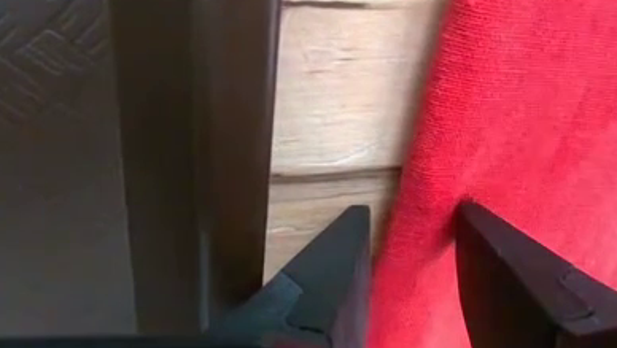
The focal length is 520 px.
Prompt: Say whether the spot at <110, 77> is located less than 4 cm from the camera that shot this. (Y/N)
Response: N.

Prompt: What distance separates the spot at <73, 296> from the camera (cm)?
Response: ~9.7 cm.

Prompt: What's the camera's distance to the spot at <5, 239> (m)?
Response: ~0.089 m.

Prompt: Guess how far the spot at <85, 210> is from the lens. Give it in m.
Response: ~0.088 m.

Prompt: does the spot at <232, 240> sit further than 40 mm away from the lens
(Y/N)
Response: Y.

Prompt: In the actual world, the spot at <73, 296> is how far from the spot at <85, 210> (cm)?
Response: ~1.9 cm.

